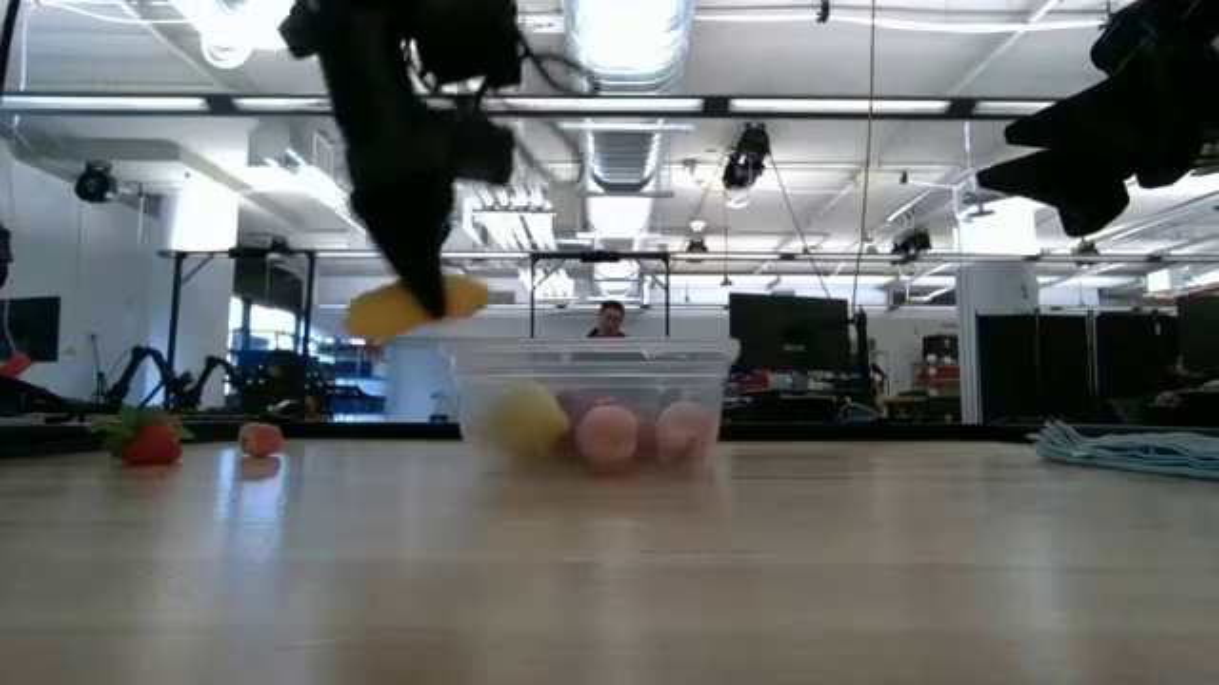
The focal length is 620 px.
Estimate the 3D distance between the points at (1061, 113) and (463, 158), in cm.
36.9
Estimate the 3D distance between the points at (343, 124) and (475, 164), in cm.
8.7
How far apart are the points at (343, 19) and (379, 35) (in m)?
0.022
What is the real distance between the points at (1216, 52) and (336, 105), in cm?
48.7
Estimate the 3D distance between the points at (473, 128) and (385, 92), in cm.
5.8
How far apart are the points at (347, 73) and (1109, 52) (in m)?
0.497
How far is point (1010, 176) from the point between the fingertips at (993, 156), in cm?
3.0
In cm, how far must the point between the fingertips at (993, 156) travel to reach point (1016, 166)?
3.4
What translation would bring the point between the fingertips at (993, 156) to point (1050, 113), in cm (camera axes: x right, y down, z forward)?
1.2, -1.5, -3.4
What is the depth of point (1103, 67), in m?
0.418
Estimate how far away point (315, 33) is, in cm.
40.6
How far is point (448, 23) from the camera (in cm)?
40.9
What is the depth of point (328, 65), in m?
0.405
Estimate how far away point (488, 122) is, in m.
0.423
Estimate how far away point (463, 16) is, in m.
0.410
